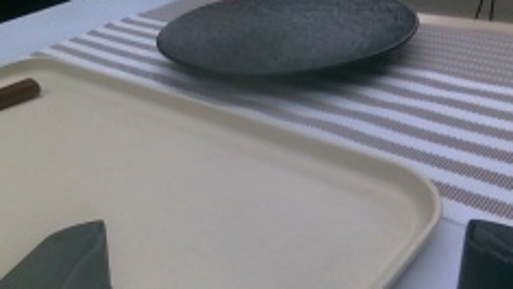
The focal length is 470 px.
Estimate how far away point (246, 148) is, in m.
0.268
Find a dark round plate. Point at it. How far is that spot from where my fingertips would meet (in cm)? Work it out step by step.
Where the fingertips would meet: at (277, 244), depth: about 11.2 cm
Dark round plate: at (294, 31), depth: about 41.1 cm
Forward = object depth - fingertip depth = 41.1 - 11.2 = 29.9 cm
Right of the fingertips: about 3.8 cm
Down from the fingertips: about -16.8 cm
Straight-line distance = sqrt(forward^2 + right^2 + down^2) = sqrt(29.9^2 + 3.8^2 + (-16.8)^2) = 34.5 cm
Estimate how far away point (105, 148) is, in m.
0.287
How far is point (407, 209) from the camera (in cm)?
21.2
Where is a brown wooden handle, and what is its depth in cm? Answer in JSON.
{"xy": [22, 92], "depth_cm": 35.7}
